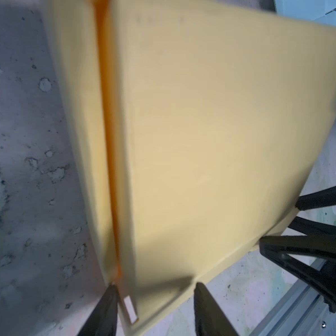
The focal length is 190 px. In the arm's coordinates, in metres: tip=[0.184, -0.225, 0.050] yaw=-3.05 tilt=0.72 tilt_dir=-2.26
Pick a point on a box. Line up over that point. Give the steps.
Box: pixel (199, 145)
Going straight down, the gripper lands at: (153, 292)
Gap right in the image ~ -0.006 m (measured in the arm's xy plane; from this camera angle, the point appears right of the landing spot)
Gap up in the image ~ 0.061 m
Image right, in the arm's axes = (cos(yaw), sin(yaw)) = (cos(-3.05), sin(-3.05)) = (-0.996, -0.091)
Image up, in the arm's axes = (-sin(yaw), cos(yaw)) = (0.091, -0.996)
Move = gap right * image right + gap up * image up = -0.006 * (-0.996, -0.091) + 0.061 * (0.091, -0.996) = (0.012, -0.060) m
Target = tip + move = (0.184, -0.225) + (0.012, -0.060) = (0.196, -0.285) m
Distance to move = sqrt(0.012**2 + (-0.060)**2) = 0.061 m
Lined up already (within 0.02 m)? 0.061 >= 0.02, so no
